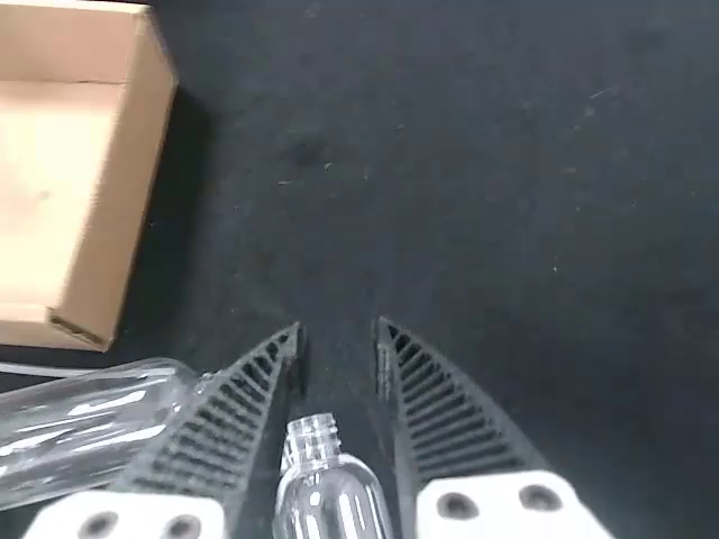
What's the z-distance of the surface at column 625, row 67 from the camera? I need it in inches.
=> Roughly 11.3in from the viewpoint.
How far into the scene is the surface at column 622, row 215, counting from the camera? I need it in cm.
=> I'd estimate 25.8cm.
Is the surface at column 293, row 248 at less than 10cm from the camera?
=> No
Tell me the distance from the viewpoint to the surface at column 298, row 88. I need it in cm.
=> The depth is 28.2cm.
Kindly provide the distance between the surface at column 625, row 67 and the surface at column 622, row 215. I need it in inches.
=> roughly 3.7in
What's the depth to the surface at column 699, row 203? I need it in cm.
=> It's 26.0cm away.
